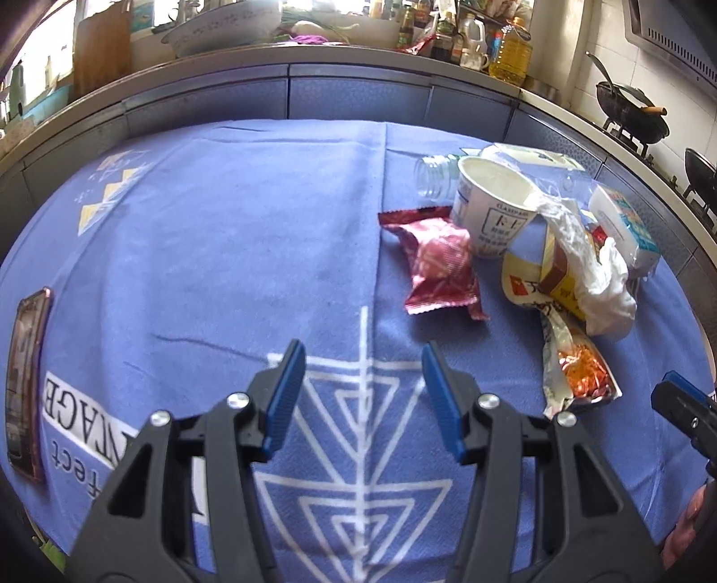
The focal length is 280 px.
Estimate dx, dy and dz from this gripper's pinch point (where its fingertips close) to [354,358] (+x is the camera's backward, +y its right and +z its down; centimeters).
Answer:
(-0.6, -0.4, 0.3)

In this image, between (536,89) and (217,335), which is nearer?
(217,335)

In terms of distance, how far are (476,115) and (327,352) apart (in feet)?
2.940

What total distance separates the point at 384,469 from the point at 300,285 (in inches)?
4.35

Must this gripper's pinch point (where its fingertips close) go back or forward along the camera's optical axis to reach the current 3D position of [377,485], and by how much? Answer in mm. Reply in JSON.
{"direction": "back", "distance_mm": 31}

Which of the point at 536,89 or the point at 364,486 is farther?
the point at 536,89

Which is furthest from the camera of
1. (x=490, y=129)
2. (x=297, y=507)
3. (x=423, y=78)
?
(x=490, y=129)

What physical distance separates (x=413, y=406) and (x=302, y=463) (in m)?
0.060

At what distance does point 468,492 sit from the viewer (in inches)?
3.85

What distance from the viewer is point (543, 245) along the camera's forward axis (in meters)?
0.219

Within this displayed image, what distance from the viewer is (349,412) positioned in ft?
0.393

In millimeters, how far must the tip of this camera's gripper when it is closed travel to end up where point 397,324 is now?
31

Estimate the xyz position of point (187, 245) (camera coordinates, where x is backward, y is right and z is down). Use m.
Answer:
(-0.170, -0.127, -0.028)

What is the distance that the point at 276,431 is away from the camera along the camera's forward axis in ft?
0.244

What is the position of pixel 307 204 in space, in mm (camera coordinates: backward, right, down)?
(-212, -44, -63)

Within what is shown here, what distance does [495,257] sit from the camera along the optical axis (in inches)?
7.55

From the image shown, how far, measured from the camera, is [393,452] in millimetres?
110

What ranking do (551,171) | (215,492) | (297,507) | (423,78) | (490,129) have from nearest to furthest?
1. (215,492)
2. (297,507)
3. (551,171)
4. (423,78)
5. (490,129)

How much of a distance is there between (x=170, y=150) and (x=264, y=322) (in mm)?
317

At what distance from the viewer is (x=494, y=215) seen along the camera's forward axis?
0.160 metres

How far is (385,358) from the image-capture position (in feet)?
0.452

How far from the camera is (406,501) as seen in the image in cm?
9.6

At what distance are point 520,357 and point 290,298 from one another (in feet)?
0.468

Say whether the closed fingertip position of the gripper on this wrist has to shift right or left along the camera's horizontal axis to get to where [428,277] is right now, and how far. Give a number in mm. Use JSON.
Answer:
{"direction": "right", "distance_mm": 36}

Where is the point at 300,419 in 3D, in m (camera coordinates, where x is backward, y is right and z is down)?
(-0.115, -0.029, 0.063)

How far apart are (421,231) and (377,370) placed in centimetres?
8.5

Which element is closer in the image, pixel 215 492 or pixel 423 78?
pixel 215 492
